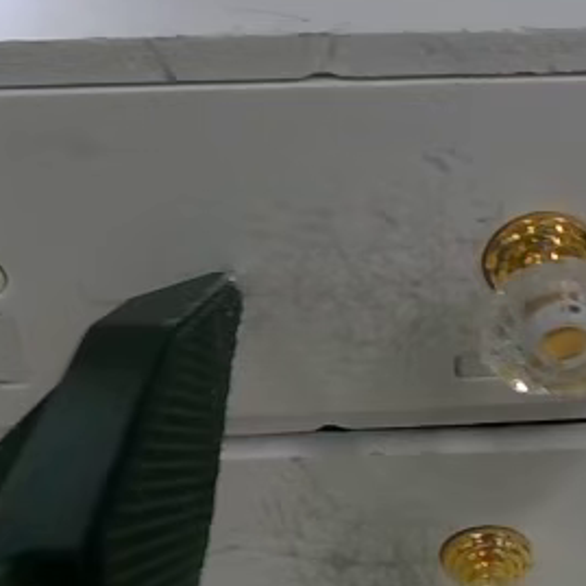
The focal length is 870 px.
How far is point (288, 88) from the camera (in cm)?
8.8
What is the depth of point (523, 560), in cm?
12.2
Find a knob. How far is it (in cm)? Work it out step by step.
Pixel: (563, 330)
Edges: (560, 395), (565, 214)
Size in pixels = √((565 - 560)² + (395 - 214)²) = 181 px
Physical size ≈ 2.1 cm
Distance from the camera = focal length · physical size / size in pixels = 870 · 2.1 / 181 = 10.1 cm
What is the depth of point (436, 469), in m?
0.117
